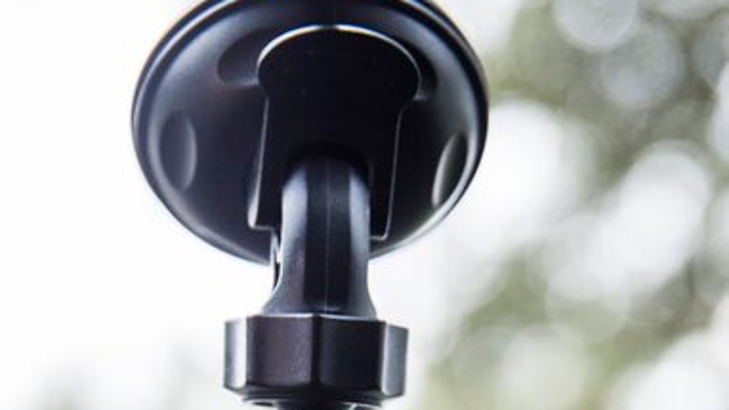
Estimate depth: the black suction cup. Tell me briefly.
The depth is 0.306 m.
